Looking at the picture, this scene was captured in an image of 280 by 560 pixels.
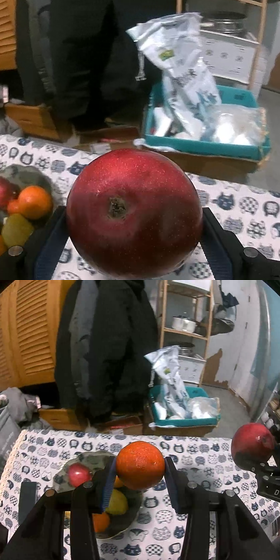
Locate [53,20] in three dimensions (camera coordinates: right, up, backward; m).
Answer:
(-0.225, 0.327, -0.454)

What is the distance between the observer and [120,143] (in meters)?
0.775

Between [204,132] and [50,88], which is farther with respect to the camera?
[50,88]

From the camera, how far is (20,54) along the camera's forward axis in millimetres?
576

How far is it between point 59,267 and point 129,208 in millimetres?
283

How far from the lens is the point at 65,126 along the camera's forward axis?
0.955 m

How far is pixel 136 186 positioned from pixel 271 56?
5.403ft

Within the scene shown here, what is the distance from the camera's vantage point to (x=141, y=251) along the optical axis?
0.255ft

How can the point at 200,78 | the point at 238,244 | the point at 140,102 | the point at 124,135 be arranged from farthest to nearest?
the point at 124,135, the point at 140,102, the point at 200,78, the point at 238,244

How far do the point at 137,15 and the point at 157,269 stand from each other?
577 millimetres

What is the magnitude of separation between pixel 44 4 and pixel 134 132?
0.575 metres

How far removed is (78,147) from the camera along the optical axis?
2.752ft

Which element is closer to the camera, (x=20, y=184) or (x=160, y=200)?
(x=160, y=200)

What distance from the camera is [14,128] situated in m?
0.936

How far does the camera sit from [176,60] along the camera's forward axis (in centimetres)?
50.7

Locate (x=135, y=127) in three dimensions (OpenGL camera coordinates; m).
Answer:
(-0.020, 0.051, -0.842)

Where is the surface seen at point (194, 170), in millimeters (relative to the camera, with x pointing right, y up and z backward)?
(155, -85, -570)

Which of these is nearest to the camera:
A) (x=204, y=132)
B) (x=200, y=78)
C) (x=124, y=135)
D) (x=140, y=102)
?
(x=204, y=132)

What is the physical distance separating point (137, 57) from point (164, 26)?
0.122 metres

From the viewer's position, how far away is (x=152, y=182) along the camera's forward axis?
8.7cm

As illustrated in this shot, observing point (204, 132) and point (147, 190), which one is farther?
point (204, 132)

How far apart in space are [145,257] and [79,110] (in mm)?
608

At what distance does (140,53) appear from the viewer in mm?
478
